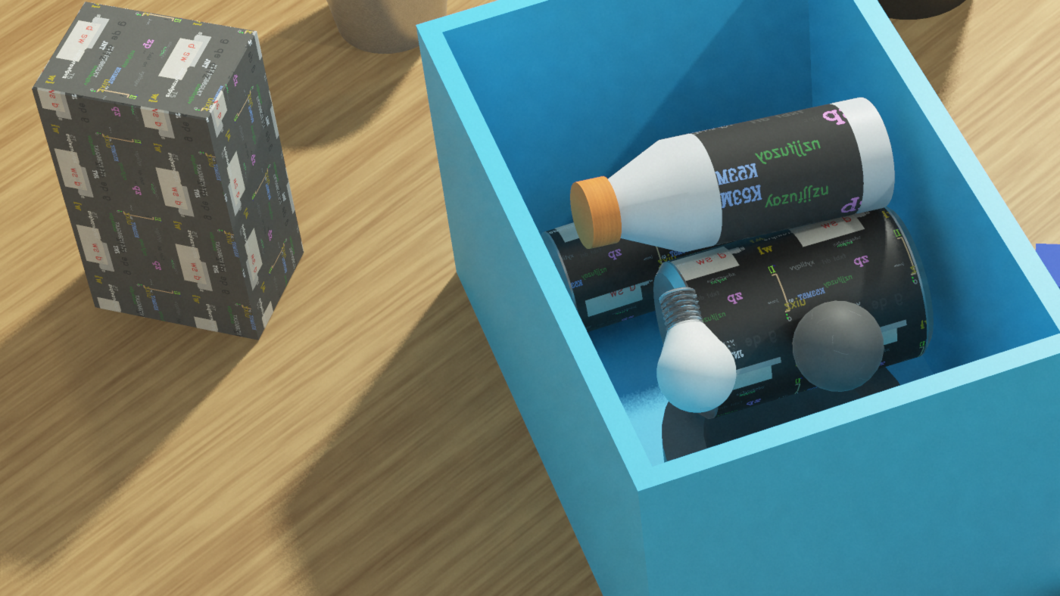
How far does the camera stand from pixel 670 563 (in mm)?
1340

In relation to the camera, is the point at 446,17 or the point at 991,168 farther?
the point at 991,168

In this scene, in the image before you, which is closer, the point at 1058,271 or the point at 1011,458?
the point at 1011,458

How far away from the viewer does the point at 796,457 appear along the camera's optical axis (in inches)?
51.87

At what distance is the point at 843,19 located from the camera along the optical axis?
1.50 metres

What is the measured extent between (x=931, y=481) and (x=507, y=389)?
0.28 meters

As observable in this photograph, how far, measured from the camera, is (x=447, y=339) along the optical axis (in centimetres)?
159.1

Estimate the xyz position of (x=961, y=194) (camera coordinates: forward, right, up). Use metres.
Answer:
(1.409, 0.189, 0.045)

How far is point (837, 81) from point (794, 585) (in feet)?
0.94

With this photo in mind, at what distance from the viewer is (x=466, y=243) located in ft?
5.11

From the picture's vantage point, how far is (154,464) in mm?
1555

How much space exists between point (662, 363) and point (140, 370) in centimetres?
32.0

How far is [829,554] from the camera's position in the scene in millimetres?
1372

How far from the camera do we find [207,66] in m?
1.51

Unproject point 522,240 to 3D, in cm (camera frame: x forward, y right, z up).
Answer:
(139.7, -0.3, 2.5)

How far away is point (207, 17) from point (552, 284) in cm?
45.5

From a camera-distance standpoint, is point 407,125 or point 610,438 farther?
point 407,125
